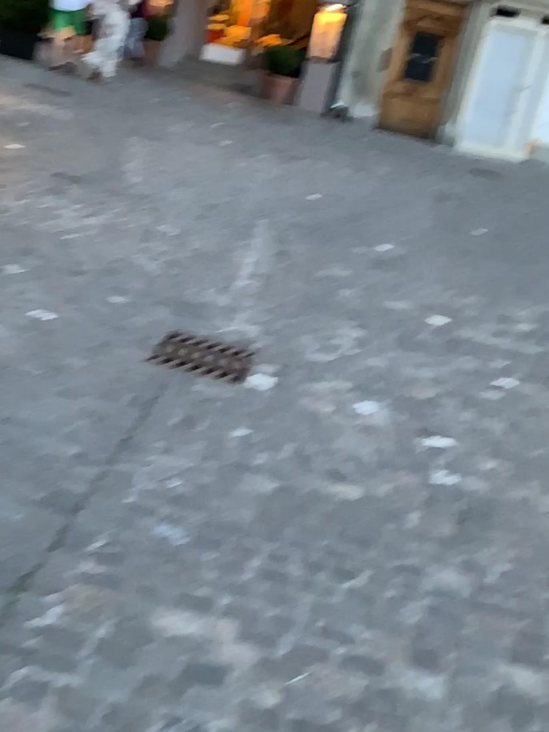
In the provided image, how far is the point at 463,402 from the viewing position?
4.23m

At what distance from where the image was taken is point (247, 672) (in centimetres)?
221

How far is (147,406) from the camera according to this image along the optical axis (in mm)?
3458

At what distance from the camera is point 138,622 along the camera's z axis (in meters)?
2.30

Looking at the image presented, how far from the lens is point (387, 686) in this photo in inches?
89.1

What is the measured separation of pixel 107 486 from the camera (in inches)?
113

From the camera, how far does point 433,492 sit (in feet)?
10.8

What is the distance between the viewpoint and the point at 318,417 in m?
3.74

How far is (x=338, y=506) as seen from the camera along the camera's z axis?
3.06m
